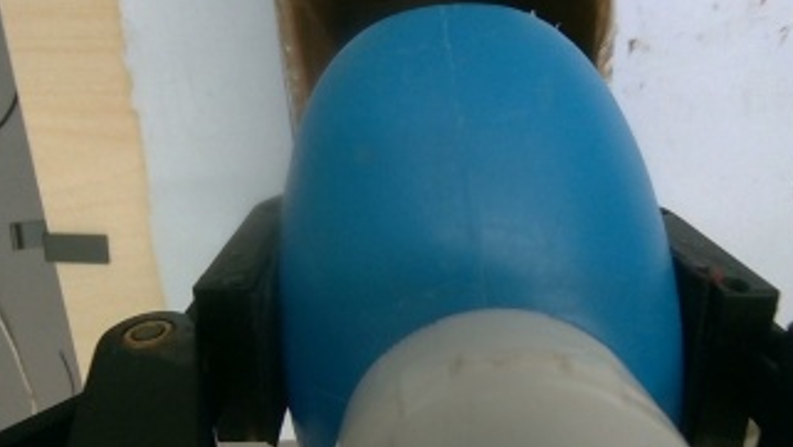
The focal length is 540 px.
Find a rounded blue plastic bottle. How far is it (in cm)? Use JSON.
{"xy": [470, 203], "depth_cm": 7.4}
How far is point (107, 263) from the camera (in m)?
0.372
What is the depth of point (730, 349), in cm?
7.6
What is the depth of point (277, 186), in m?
0.351
